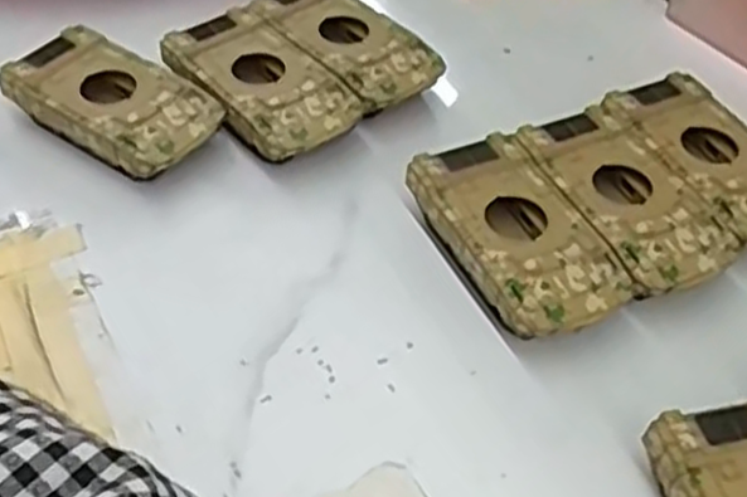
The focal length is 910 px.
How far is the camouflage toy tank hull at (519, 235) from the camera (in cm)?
35.9
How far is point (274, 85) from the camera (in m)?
0.402
